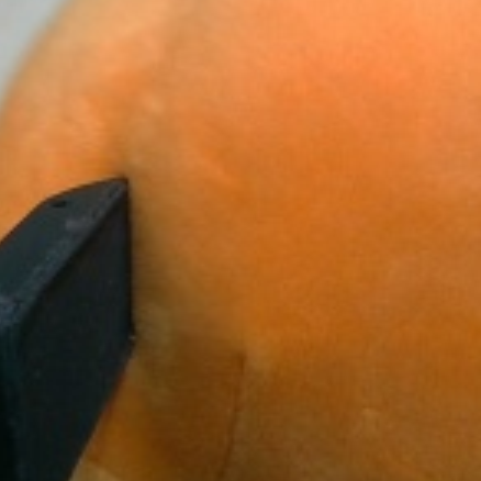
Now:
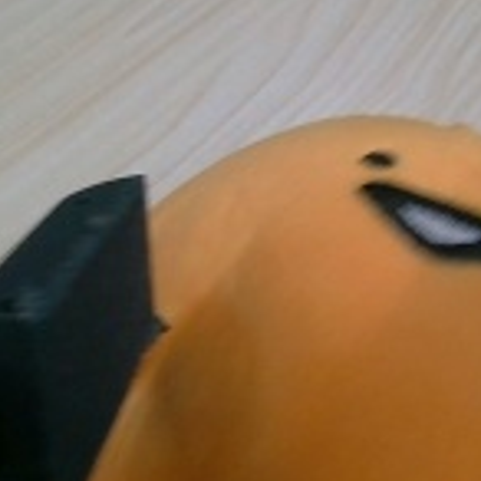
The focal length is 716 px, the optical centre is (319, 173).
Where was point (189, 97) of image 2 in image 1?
out of view
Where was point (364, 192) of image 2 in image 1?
moved
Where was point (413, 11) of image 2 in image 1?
out of view
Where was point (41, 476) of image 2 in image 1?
on the gripper
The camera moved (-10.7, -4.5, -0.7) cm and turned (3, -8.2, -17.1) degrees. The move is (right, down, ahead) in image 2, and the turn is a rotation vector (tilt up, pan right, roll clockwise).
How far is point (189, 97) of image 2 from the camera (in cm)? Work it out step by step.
Match in image 1: out of view, so can't triangulate
Depth ~ 28.2 cm
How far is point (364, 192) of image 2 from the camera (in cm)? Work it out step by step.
Match in image 1: it moved, so can't triangulate
Depth ~ 10.3 cm
